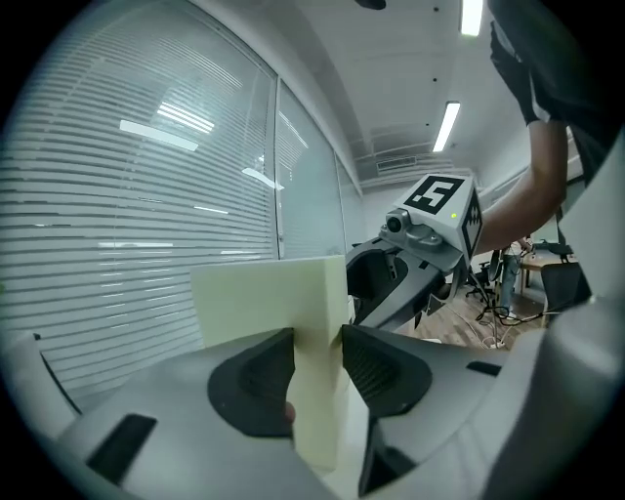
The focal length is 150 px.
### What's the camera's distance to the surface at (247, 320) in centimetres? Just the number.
11

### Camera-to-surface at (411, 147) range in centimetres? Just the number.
246

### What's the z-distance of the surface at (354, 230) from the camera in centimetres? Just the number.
220

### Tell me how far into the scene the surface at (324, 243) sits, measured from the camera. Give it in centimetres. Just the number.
110

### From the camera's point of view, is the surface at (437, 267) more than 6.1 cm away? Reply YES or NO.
YES

